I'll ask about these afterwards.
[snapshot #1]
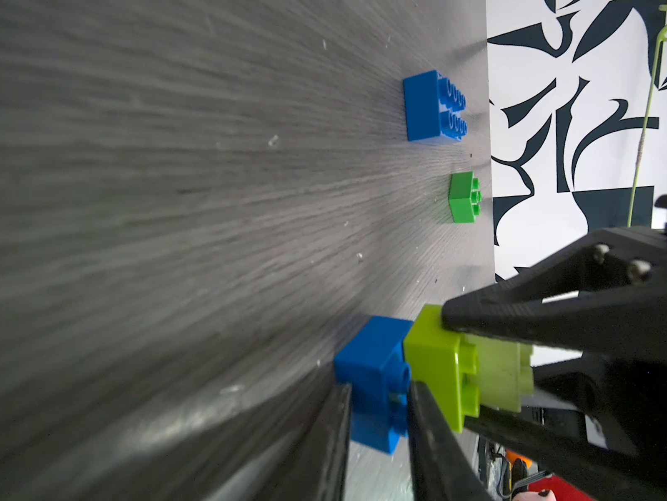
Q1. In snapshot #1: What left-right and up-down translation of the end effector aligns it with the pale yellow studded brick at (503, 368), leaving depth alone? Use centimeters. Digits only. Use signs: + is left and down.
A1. -4, -1

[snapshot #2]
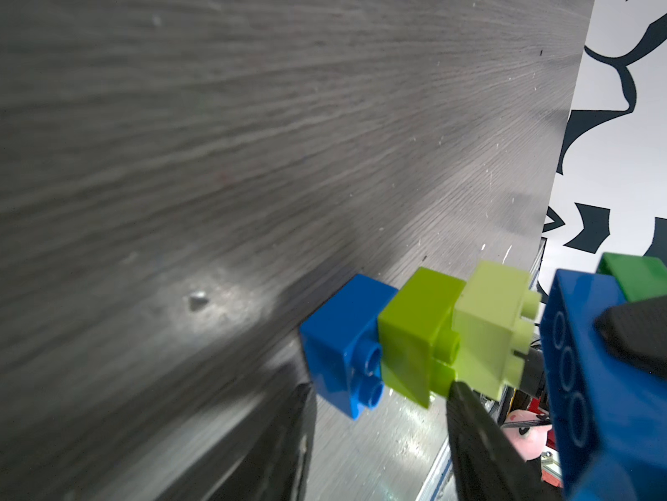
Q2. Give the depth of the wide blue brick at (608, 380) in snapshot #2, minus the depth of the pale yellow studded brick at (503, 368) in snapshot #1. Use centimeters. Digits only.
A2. -3

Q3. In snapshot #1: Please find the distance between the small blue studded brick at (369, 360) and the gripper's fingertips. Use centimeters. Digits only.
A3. 2

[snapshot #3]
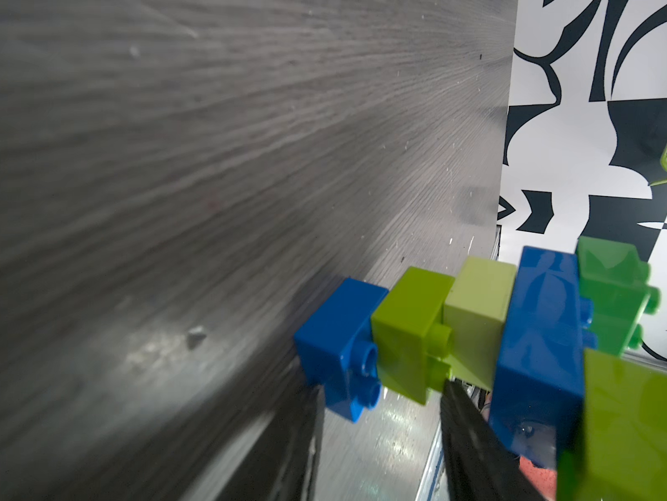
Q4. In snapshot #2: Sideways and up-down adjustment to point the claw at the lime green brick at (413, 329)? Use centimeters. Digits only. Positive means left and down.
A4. -1, -3

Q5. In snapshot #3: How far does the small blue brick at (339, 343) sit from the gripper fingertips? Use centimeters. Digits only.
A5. 3

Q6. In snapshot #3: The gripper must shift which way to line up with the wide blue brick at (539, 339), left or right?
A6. right

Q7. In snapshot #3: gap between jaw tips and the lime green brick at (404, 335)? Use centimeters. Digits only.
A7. 3

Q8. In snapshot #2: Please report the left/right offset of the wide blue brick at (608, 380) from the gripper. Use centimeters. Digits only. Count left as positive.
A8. -6

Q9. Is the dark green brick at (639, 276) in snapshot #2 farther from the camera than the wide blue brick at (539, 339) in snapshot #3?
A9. yes

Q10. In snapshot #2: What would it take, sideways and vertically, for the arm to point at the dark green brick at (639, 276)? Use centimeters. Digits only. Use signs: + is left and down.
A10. -9, -4

